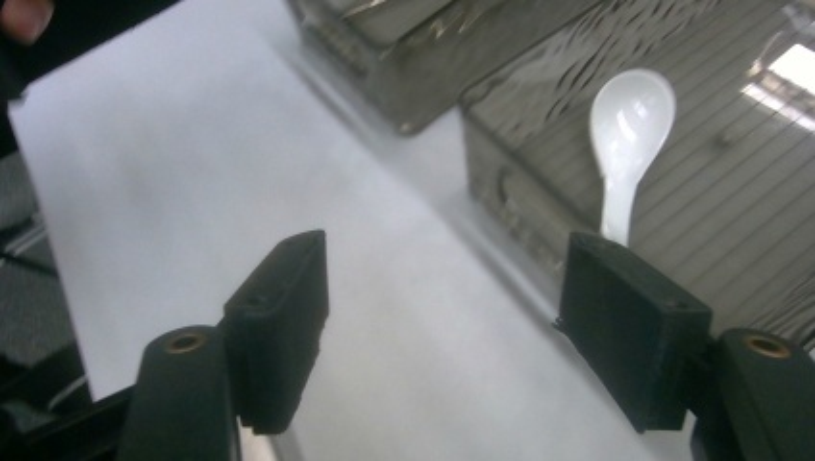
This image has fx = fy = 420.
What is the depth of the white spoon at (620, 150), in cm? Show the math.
True size ≈ 3.3 cm
Opposite edges: (591, 140), (650, 162)
Size in the image = √((650 - 591)² + (162 - 140)²) = 63 px
Depth = focal length × true size / size in the image = 420 × 3.3 / 63 = 22.0 cm
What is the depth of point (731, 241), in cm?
21.4
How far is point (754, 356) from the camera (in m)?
0.06
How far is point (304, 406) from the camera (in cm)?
21.9
